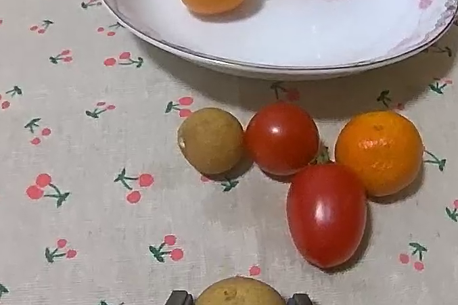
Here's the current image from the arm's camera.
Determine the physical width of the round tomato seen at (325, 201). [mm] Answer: Roughly 28mm.
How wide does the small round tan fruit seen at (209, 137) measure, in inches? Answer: The small round tan fruit seen at (209, 137): about 1.0in.
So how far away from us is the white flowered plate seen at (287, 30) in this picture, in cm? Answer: 24.8cm or so.
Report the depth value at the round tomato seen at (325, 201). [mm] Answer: About 173mm from the camera.
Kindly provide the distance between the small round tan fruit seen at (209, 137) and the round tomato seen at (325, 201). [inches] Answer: roughly 2.0in
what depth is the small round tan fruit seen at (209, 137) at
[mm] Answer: It's about 192mm away.
